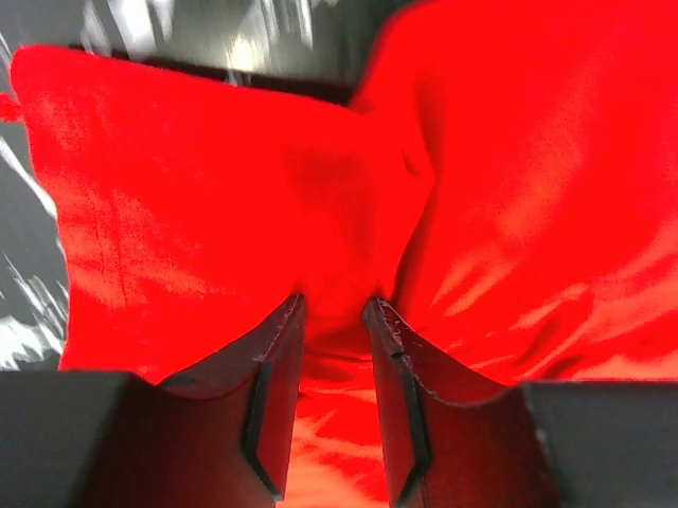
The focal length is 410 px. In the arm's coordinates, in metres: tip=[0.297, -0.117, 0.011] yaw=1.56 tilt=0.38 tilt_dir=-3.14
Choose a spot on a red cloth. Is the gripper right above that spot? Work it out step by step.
Red cloth: at (491, 189)
Spot straight below the gripper: (335, 311)
Gap right in the picture ≈ 0.045 m
Gap up in the picture ≈ 0.048 m
Picture right, in the arm's axes = (cos(yaw), sin(yaw)) = (cos(1.56), sin(1.56)) = (0.011, 1.000)
Picture up, in the arm's axes = (-sin(yaw), cos(yaw)) = (-1.000, 0.011)
Move = gap right × picture right + gap up × picture up = 0.045 × (0.011, 1.000) + 0.048 × (-1.000, 0.011) = (-0.048, 0.046) m
New position = tip + move = (0.297, -0.117) + (-0.048, 0.046) = (0.249, -0.071) m
Length of the move = √((-0.048)² + 0.046²) = 0.066 m
Lined up (within 0.02 m)? 0.066 ≥ 0.02, so no
